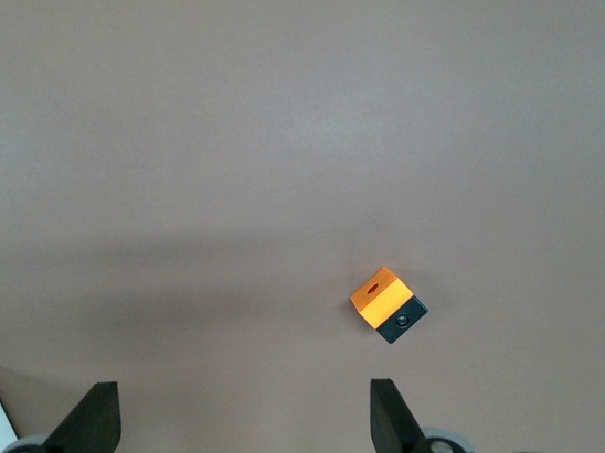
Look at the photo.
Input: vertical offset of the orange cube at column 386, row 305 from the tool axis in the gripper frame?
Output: 3.5 in down.
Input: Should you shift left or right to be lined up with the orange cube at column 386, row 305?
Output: Right.
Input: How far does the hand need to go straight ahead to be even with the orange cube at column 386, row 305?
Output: ~15.9 in.
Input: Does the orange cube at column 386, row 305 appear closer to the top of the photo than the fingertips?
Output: Yes.
